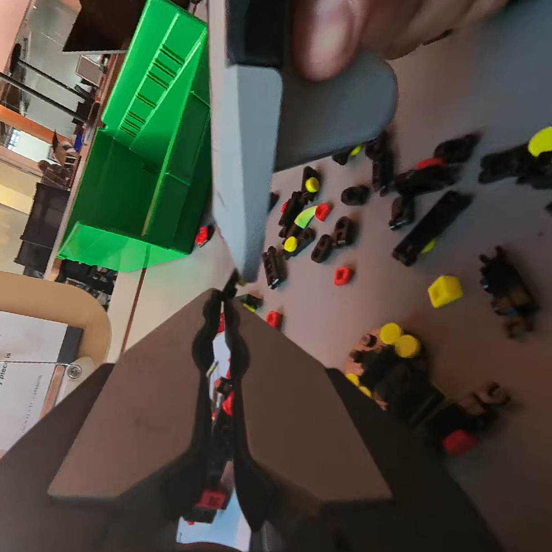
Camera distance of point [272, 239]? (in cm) 24 cm or so.
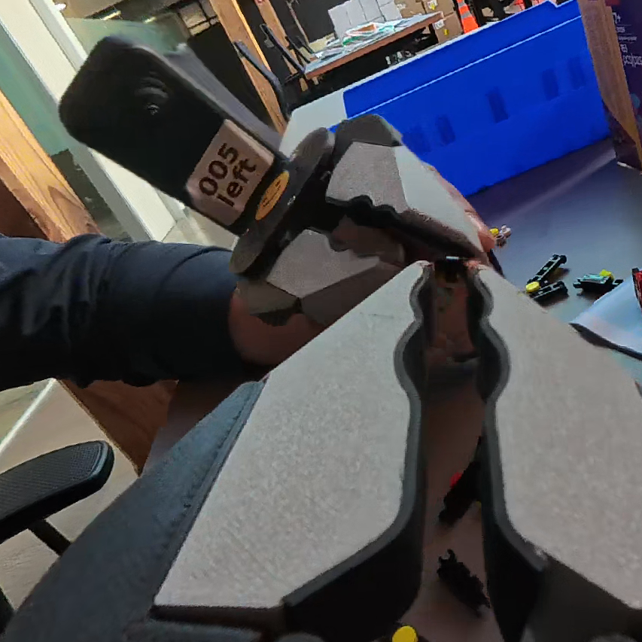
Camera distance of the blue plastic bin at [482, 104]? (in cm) 48 cm or so.
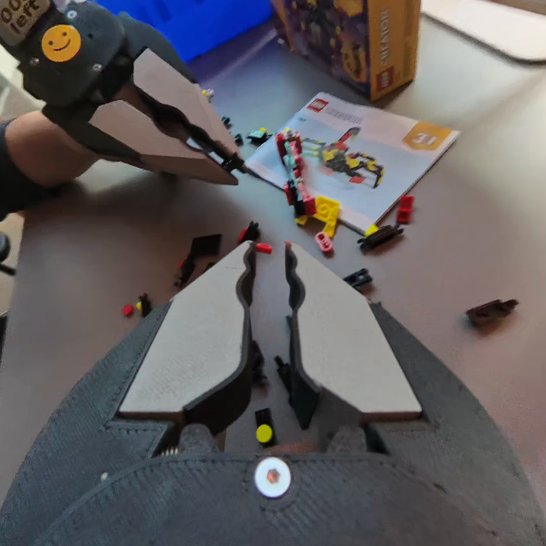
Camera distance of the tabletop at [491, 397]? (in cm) 14 cm or so.
